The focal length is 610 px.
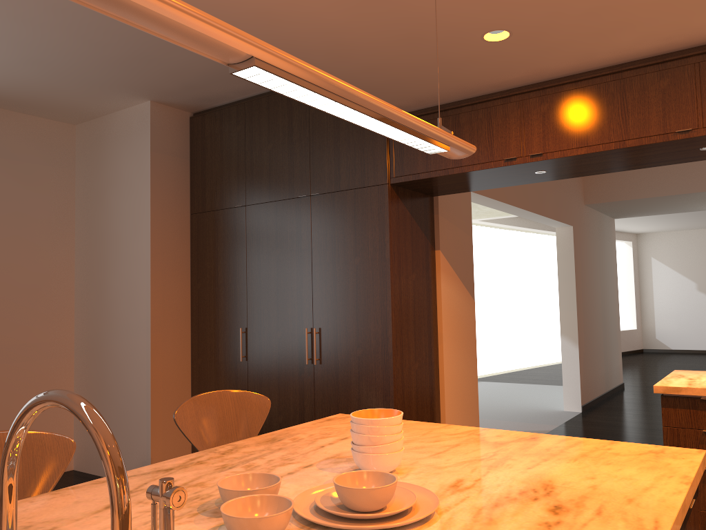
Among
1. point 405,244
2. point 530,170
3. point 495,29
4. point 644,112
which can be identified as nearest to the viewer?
point 495,29

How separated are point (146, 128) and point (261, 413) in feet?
10.8

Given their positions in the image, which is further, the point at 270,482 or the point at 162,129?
the point at 162,129

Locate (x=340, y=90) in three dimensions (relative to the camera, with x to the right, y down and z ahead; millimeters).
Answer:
(-30, -408, 1433)

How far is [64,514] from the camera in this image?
4.29 ft

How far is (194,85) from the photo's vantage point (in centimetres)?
454

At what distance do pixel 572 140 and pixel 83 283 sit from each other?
409 centimetres

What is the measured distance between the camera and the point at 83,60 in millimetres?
4030

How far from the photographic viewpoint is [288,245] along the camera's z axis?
176 inches

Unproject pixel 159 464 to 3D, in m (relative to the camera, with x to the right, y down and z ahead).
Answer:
(-0.54, 0.56, 1.72)

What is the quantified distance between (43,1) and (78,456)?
12.0 feet

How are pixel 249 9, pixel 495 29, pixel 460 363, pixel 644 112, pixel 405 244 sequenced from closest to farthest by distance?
pixel 249 9, pixel 495 29, pixel 644 112, pixel 405 244, pixel 460 363

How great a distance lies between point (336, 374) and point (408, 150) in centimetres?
157

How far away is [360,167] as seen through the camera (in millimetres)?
4127

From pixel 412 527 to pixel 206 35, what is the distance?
1006mm

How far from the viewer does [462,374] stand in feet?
15.3

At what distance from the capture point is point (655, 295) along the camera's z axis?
1536cm

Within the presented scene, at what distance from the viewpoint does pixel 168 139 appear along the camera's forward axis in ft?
16.3

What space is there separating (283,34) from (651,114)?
74.7 inches

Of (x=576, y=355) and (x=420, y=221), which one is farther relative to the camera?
(x=576, y=355)

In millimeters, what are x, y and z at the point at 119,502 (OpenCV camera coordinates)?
(-243, 247, 638)

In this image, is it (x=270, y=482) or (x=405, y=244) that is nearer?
(x=270, y=482)

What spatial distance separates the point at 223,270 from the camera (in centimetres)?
484
